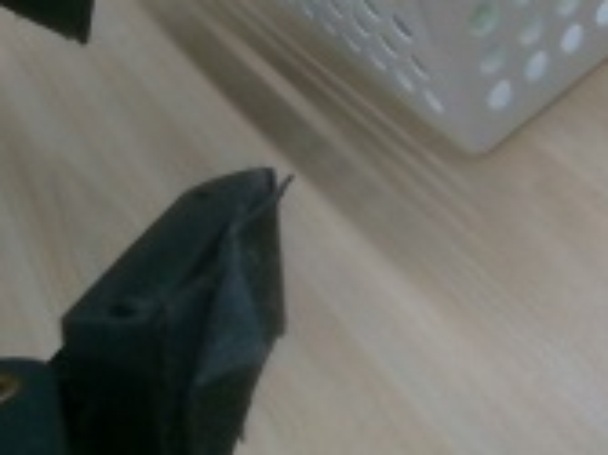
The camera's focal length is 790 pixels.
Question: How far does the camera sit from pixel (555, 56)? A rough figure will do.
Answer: 9 in

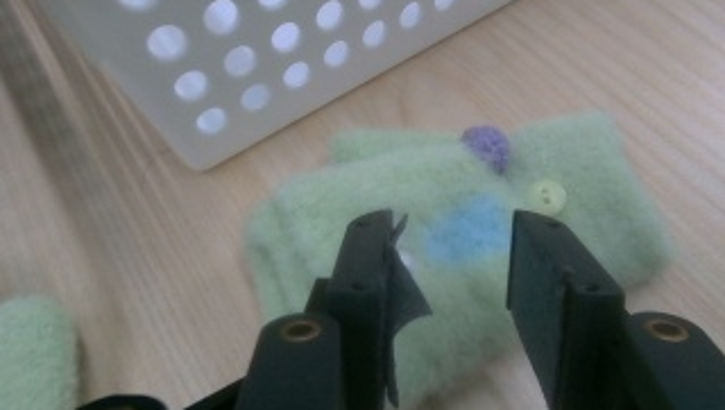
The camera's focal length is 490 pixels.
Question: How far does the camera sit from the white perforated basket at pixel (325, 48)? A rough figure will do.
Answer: 6 in

